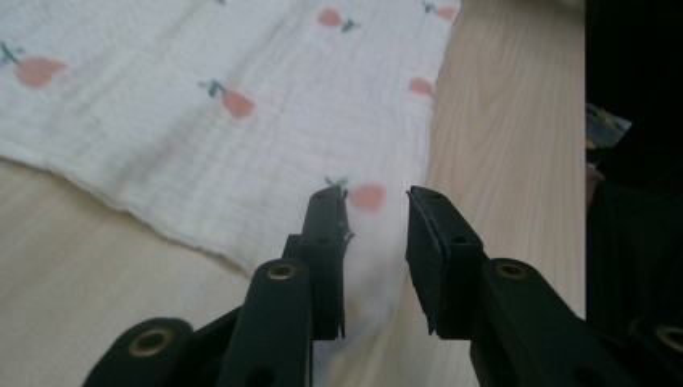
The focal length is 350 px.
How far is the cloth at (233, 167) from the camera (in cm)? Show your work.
Real size ≈ 16.4 cm
Edge pixels: (42, 167), (424, 167)
Size in pixels = 424 - 42 = 382 px
Distance from the camera = focal length · real size / size in pixels = 350 · 16.4 / 382 = 15.0 cm
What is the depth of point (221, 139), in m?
0.158
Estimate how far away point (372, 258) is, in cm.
14.6
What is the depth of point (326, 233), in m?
0.078
